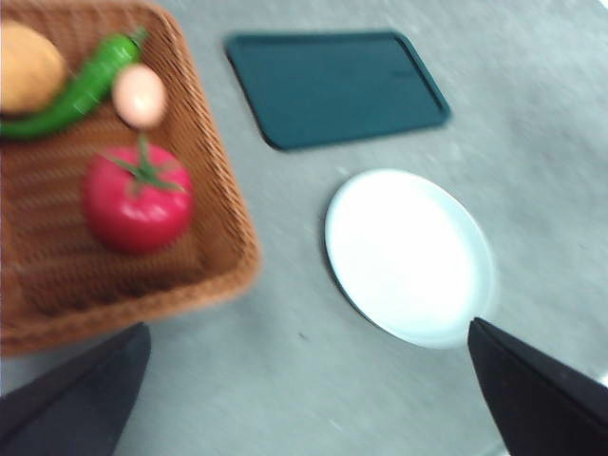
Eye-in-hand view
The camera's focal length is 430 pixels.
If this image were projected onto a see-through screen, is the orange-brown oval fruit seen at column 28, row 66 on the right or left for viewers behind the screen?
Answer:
Right
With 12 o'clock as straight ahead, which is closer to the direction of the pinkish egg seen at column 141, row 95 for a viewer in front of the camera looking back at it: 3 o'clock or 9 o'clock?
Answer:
3 o'clock
